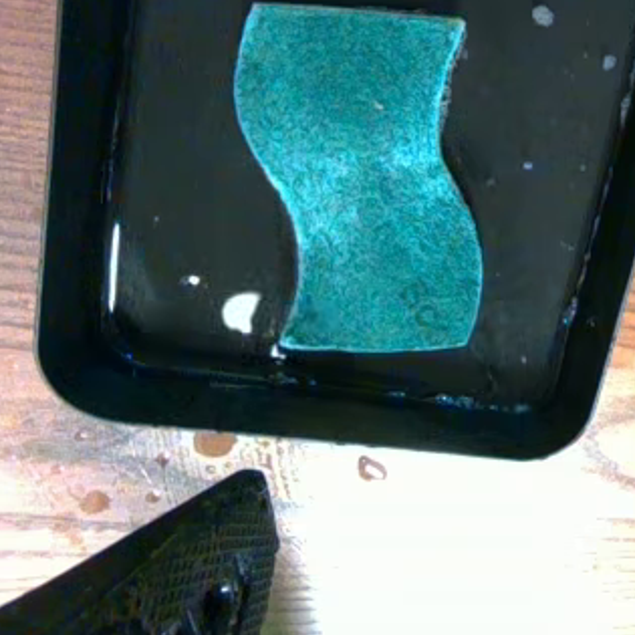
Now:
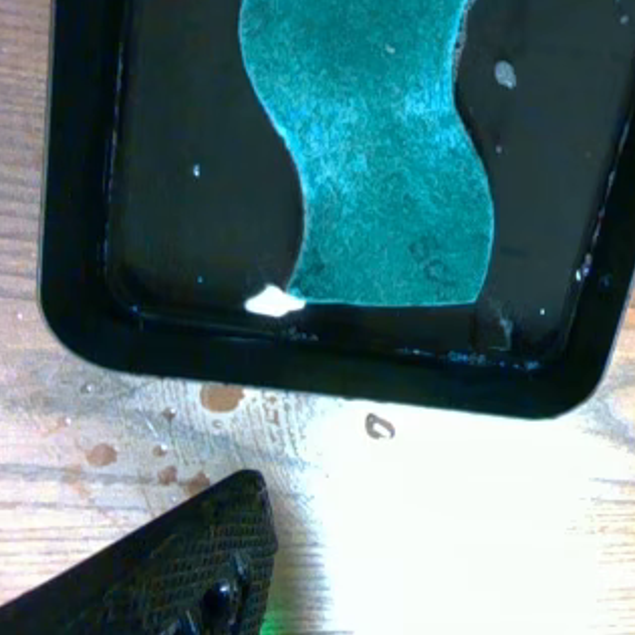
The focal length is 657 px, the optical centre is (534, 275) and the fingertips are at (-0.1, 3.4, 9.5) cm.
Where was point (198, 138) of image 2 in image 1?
[196, 189]
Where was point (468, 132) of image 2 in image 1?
[455, 181]
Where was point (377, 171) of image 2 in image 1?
[367, 221]
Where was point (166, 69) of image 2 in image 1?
[163, 126]
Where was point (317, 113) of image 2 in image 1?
[309, 168]
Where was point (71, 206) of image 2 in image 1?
[69, 258]
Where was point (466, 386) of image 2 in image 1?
[457, 427]
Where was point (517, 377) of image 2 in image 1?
[506, 419]
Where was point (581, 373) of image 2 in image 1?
[570, 412]
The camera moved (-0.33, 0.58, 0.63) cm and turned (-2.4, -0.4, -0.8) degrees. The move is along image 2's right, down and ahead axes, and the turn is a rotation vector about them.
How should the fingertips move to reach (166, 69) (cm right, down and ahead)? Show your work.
In image 1: (163, 126)
Lens distortion: small
Without the rotation = (163, 126) rotated by (2.4, 0.4, 0.8) degrees = (167, 92)
Shift in y = 92 - 69 = 23 px
Pixels from centre = 92 - 275 = -183 px
Depth = (focal length * move down - pixels from centre * move ahead) / shift = (657 * 0.58 - (-183) * 0.63) / 23 = (381.06 - (-115.29)) / 23 = 496.35 / 23 = 21.6 cm
Right of the camera: about -12.2 cm
Down from the camera: about -6.9 cm
From the fingertips = (right, down, depth) - fingertips = (-12.2, -6.9, 21.6) - (-0.1, 3.4, 9.5) = (-12.1, -10.3, 12.1) cm
Would the fingertips close on that exact spot? no
